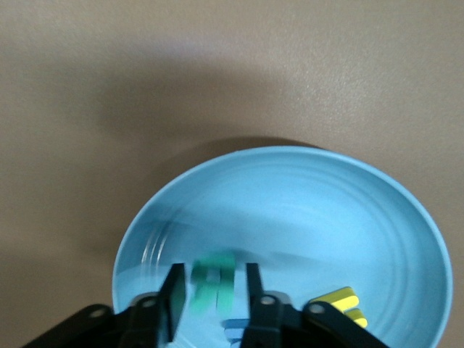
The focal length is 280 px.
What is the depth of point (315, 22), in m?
0.142
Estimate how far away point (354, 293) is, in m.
0.180
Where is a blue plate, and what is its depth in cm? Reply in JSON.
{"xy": [326, 224], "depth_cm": 17.0}
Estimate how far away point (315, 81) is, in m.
0.150
